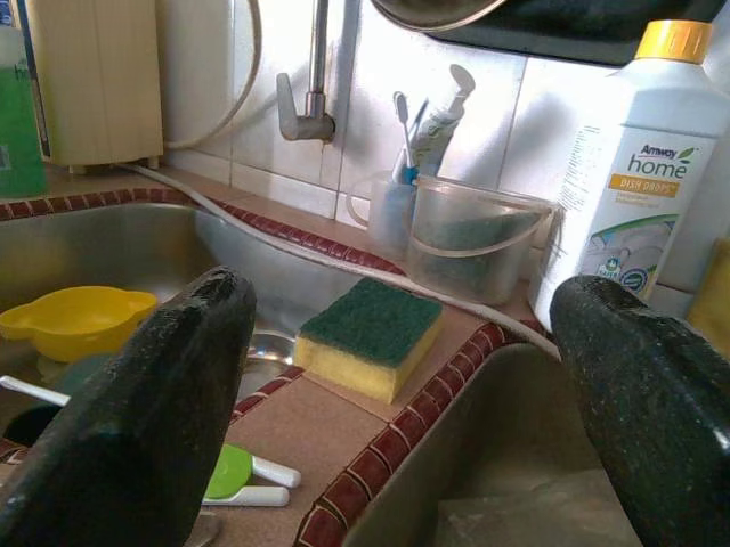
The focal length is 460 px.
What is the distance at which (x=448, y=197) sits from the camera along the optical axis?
1.176ft

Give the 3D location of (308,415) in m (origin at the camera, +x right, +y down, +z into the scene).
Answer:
(-0.028, 0.077, 0.240)

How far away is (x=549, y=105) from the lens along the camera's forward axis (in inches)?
16.04

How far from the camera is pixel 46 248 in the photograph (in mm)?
505

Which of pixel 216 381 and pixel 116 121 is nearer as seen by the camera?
pixel 216 381

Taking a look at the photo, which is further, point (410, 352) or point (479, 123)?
point (479, 123)

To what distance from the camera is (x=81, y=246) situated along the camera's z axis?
21.06 inches

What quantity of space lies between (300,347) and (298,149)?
36.0cm

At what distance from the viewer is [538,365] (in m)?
0.353

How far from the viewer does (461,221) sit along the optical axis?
35.6cm

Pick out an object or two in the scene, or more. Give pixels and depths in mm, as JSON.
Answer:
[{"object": "sponge", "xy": [371, 337], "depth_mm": 274}]

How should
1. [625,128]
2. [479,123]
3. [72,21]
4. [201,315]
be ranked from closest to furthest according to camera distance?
[201,315] → [625,128] → [479,123] → [72,21]

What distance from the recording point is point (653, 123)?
28.9 centimetres

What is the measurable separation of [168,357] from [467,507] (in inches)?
11.63

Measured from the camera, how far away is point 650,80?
287 mm

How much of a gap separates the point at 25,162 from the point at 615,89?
0.567 m

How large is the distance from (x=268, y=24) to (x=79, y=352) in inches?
16.79

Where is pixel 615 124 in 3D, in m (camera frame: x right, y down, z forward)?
(0.166, -0.094, 0.299)
